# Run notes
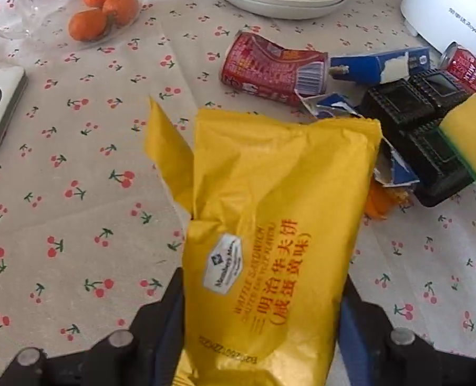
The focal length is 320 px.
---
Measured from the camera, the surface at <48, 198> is 19.5 centimeters away.
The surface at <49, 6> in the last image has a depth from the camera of 23.5 centimeters.
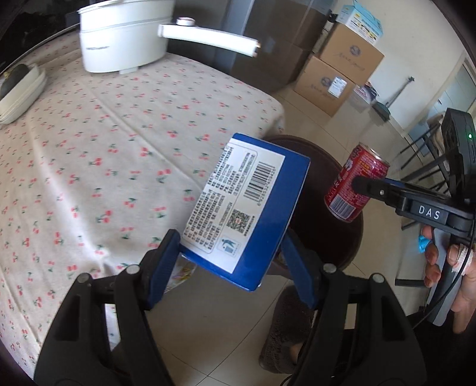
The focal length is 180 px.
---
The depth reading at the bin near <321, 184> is 37.0 centimeters.
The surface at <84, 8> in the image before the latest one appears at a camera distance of 27.9 centimeters.
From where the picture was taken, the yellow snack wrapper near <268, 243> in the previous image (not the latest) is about 10.1 centimeters away.
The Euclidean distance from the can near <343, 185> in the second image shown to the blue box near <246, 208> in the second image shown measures 13.1 centimeters.
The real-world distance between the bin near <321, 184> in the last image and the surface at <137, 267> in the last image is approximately 38.8 centimeters.
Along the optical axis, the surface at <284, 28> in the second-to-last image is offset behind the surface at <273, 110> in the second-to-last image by 6.7 centimeters.
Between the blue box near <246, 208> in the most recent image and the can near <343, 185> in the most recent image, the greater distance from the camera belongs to the can.
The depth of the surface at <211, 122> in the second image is 25.0 centimeters.
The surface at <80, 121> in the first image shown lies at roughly 22.9 centimeters from the camera.
